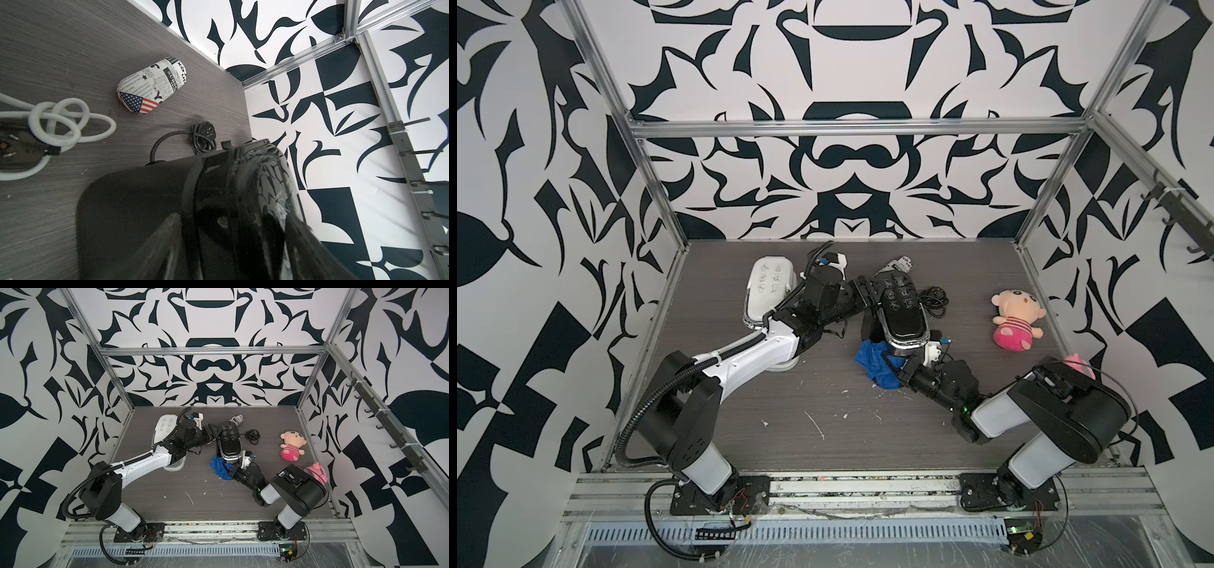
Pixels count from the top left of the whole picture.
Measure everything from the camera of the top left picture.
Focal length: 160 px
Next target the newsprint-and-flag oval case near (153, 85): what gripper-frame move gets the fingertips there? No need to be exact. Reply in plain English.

That's 13 cm to the left, 4 cm up and 22 cm forward.

